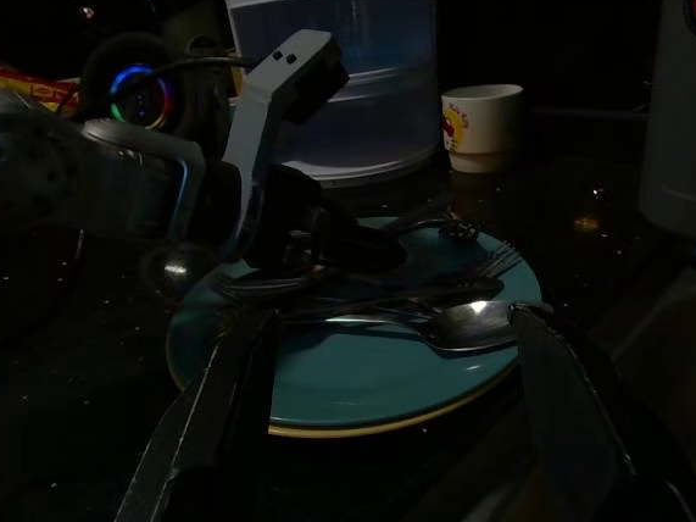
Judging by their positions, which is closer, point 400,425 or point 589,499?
point 589,499

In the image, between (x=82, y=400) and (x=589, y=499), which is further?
(x=82, y=400)

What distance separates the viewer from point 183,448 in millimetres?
69

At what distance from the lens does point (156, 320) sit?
335 mm

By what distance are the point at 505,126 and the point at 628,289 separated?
24.6 centimetres

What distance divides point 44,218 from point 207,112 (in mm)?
381

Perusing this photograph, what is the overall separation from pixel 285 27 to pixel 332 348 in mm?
366

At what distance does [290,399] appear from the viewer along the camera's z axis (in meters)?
0.24

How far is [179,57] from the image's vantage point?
551mm

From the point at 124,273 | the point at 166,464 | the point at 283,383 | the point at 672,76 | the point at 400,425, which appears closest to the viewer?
the point at 166,464

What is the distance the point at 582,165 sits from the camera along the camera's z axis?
0.51 m

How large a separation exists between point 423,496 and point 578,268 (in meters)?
0.20

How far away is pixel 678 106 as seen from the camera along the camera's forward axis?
0.33 meters

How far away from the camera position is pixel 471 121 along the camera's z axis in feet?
1.66

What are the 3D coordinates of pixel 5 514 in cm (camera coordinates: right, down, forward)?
(-14.4, 10.6, 21.1)

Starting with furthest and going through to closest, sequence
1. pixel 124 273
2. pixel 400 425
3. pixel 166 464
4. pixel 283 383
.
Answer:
pixel 124 273 → pixel 283 383 → pixel 400 425 → pixel 166 464

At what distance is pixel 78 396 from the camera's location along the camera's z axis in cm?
27.3

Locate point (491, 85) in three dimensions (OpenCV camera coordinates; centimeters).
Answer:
(16.5, -20.1, 55.4)

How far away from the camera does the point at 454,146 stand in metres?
0.53

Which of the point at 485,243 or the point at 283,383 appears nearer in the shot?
the point at 283,383

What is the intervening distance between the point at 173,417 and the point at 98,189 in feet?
0.64

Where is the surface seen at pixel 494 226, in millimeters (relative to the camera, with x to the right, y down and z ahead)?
(123, -29, 410)

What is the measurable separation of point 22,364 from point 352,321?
0.21 meters
